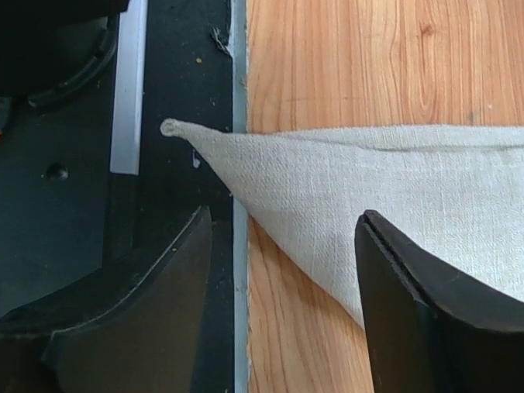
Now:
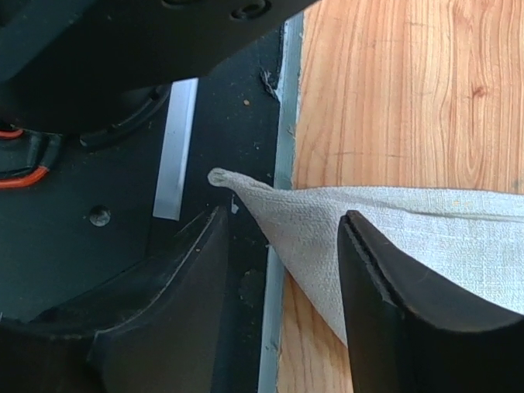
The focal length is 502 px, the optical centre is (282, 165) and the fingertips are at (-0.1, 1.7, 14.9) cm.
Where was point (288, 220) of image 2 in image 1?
[244, 164]
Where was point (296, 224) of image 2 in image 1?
[252, 167]
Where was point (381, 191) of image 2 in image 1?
[337, 132]
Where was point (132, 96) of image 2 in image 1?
[71, 52]
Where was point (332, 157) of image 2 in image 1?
[285, 104]
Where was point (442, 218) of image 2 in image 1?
[397, 152]
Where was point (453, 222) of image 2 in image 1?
[409, 156]
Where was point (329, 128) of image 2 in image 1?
[279, 76]
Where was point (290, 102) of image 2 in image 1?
[240, 56]
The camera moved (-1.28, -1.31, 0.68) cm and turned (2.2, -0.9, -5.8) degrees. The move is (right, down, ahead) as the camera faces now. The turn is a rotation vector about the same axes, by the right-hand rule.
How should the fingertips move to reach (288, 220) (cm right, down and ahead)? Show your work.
Same point in image 1: (244, 164)
Lens distortion: small
With the camera's turn undone = (244, 164) rotated by (-2.2, 0.9, 5.8) degrees = (251, 180)
Disparity in y = 180 - 220 = -40 px
Pixels from centre = 180 - 165 = 15 px
Depth = (focal length · move down - pixels from centre · move ahead) / disparity = (502 · (-1.31) - 15 · 0.68) / (-40) = (-657.62 - 10.2) / (-40) = -667.82 / (-40) = 16.7 cm
Right of the camera = (x - centre x) · depth / focal length = (288 - 282) · 16.7 / 502 = 0.2 cm
Down from the camera = (y - centre y) · depth / focal length = (220 - 165) · 16.7 / 502 = 1.8 cm
Offset = (right, down, depth) - fingertips = (0.2, 1.8, 16.7) - (-0.1, 1.7, 14.9) = (0.3, 0.1, 1.8) cm
Between the fingers? maybe
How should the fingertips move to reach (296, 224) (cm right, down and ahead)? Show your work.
Same point in image 1: (252, 167)
Lens distortion: small
With the camera's turn undone = (252, 167) rotated by (-2.2, 0.9, 5.8) degrees = (259, 184)
Disparity in y = 184 - 224 = -40 px
Pixels from centre = 184 - 165 = 19 px
Depth = (focal length · move down - pixels from centre · move ahead) / disparity = (502 · (-1.31) - 19 · 0.68) / (-40) = (-657.62 - 12.92) / (-40) = -670.54 / (-40) = 16.8 cm
Right of the camera = (x - centre x) · depth / focal length = (296 - 282) · 16.8 / 502 = 0.5 cm
Down from the camera = (y - centre y) · depth / focal length = (224 - 165) · 16.8 / 502 = 2.0 cm
Offset = (right, down, depth) - fingertips = (0.5, 2.0, 16.8) - (-0.1, 1.7, 14.9) = (0.6, 0.3, 1.9) cm
Between the fingers? maybe
